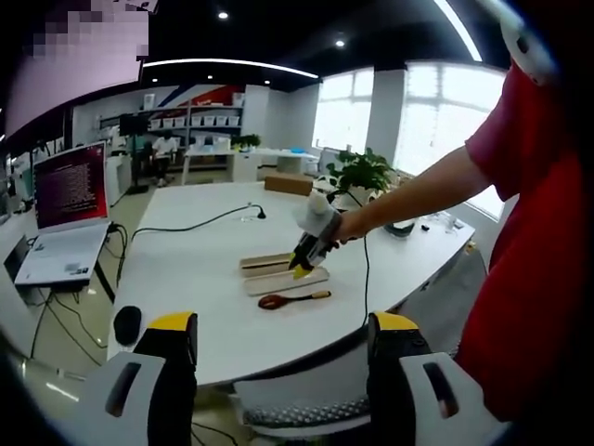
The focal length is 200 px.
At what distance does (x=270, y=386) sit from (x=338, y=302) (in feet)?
0.887

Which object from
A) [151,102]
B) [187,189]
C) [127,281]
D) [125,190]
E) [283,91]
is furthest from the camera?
[283,91]

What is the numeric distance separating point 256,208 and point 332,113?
3.897 metres

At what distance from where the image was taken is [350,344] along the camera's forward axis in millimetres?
353

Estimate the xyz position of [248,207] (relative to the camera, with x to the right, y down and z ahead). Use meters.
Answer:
(-0.201, -0.082, 0.922)

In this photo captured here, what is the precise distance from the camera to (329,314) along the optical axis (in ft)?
1.366

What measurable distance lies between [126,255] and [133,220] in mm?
2397

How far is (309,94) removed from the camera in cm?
444.6

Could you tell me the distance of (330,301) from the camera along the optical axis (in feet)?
1.492

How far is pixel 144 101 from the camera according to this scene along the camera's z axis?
3.715 meters

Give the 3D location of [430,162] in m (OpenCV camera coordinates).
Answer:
(1.855, -0.830, 2.032)

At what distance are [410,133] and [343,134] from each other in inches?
62.72

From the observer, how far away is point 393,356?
0.061m

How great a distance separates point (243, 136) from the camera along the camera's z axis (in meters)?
3.388

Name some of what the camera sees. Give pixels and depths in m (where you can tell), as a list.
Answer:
- potted plant (362,173): 1.093 m
- laptop (65,214)
- case (267,263): 0.548 m

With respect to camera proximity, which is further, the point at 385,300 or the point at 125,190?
the point at 125,190

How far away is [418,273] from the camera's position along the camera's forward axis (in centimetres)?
58.3

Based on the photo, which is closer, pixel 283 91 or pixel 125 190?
pixel 125 190
